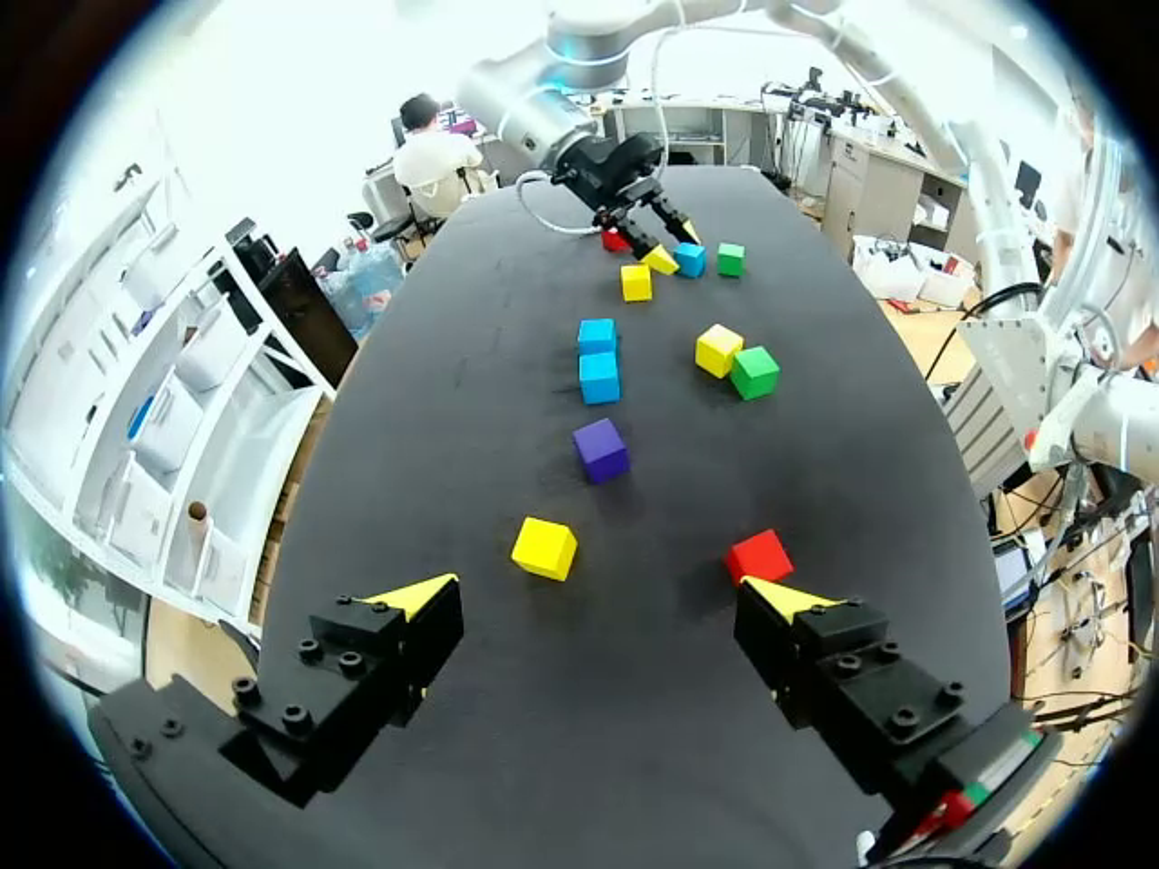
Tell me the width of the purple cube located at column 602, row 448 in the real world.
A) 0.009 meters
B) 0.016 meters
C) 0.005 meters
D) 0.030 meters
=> D) 0.030 meters
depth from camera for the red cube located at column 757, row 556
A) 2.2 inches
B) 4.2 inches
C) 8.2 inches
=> C) 8.2 inches
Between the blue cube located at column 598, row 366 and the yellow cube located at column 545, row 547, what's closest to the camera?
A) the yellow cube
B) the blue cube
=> A) the yellow cube
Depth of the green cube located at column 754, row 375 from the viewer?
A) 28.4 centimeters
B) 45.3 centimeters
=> A) 28.4 centimeters
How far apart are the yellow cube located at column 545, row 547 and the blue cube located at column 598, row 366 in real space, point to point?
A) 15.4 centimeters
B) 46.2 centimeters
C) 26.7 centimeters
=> A) 15.4 centimeters
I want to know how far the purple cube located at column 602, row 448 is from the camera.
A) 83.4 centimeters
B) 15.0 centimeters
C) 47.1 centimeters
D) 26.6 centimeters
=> D) 26.6 centimeters
